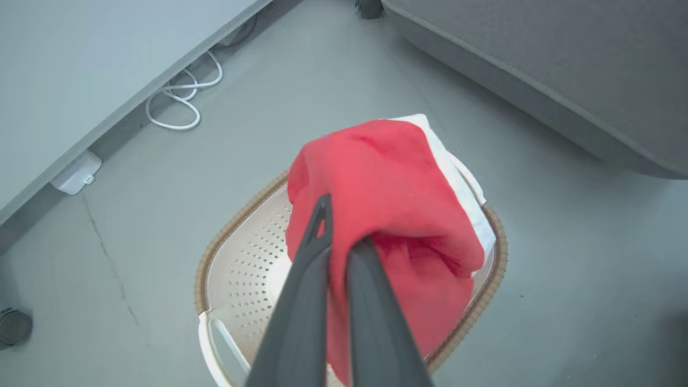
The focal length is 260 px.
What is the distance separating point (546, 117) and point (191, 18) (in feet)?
2.100

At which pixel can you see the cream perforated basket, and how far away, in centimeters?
[242, 274], 32.9 centimeters

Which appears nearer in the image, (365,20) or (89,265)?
(89,265)

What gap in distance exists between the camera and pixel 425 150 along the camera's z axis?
15.8 cm

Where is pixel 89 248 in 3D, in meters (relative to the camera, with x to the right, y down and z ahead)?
(-0.482, 0.119, 0.473)

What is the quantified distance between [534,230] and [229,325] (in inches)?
16.97

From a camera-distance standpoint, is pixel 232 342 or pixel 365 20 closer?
pixel 232 342

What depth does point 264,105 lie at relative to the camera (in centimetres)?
55.0

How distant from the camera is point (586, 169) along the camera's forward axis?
41.1 cm

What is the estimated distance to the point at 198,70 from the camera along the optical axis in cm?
60.5

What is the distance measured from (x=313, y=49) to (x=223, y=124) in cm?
26.4

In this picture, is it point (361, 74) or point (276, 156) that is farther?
point (361, 74)

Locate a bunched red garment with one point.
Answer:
(386,177)

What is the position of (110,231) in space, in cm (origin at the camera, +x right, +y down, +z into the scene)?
(-44.3, 8.6, 48.1)

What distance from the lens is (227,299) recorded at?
29.3 centimetres

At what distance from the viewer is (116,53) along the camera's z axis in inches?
17.04

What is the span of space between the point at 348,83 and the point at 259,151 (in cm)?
22.9

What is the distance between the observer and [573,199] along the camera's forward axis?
39.7cm

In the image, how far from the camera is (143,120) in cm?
57.3
